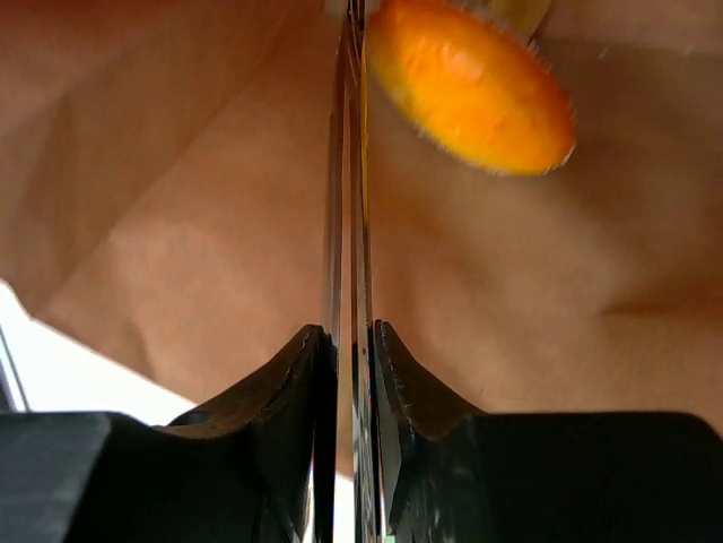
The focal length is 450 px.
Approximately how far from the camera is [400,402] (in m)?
0.08

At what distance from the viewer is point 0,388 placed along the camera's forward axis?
350 mm

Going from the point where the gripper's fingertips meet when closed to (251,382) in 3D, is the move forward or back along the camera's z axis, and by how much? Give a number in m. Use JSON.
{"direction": "back", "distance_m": 0.055}

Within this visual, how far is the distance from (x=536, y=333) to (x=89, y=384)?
315mm

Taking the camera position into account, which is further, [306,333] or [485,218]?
[485,218]

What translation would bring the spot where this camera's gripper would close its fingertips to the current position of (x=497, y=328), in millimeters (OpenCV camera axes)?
(69, 6, 64)

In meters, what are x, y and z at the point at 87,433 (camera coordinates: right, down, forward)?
(-0.021, 0.012, 0.034)

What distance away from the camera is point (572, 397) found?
0.658 ft

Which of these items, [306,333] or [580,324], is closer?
[306,333]

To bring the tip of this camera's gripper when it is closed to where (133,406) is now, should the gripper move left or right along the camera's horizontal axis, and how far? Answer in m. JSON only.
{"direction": "left", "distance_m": 0.159}

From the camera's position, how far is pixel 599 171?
0.749 ft

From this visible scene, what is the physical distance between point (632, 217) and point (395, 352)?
6.72 inches

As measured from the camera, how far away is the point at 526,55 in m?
0.20

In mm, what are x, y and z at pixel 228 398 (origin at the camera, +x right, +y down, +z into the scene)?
(-26, 24, 86)

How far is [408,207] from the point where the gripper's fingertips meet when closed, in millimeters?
106

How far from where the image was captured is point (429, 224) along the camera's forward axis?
233 millimetres

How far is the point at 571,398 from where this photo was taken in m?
0.20

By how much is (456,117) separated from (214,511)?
0.20 m

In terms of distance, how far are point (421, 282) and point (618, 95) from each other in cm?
14.4

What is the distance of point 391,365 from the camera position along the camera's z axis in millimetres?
103

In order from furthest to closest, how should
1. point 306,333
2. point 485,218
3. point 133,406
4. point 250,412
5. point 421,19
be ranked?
point 133,406
point 485,218
point 421,19
point 306,333
point 250,412

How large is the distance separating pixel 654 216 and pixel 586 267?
1.63 inches

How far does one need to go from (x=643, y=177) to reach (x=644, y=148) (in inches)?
0.59

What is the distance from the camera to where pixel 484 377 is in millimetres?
203

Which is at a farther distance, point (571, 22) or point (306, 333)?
point (571, 22)

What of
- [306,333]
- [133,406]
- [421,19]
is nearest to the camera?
[306,333]

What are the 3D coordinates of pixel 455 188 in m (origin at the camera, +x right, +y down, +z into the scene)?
(0.050, -0.046, 0.241)
